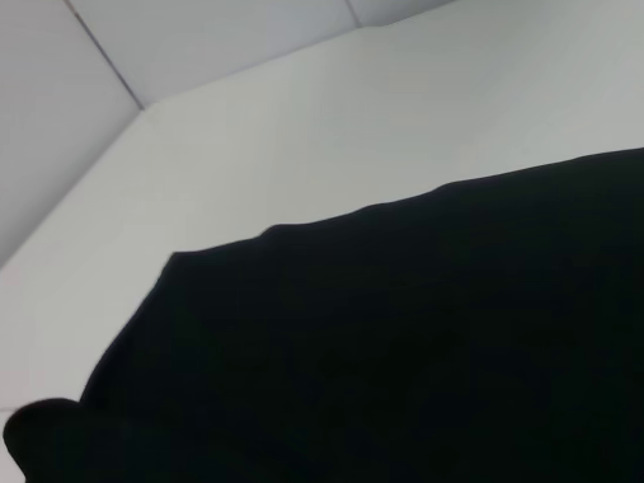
(1) In three-dimensional space, how far apart are the shirt at pixel x=435, y=374 and the pale wall at pixel x=244, y=156?
Solution: 46.4 centimeters
(2) In three-dimensional space, how far apart are the spot at x=489, y=450 and the spot at x=602, y=216?
Solution: 17.6 centimeters
(3) In three-dimensional space, how far apart are the spot at x=198, y=142 and the spot at x=605, y=319?
Solution: 64.7 centimeters
(4) In three-dimensional space, how far apart are the spot at x=464, y=109 and the spot at x=643, y=178?
Solution: 22.2 centimeters
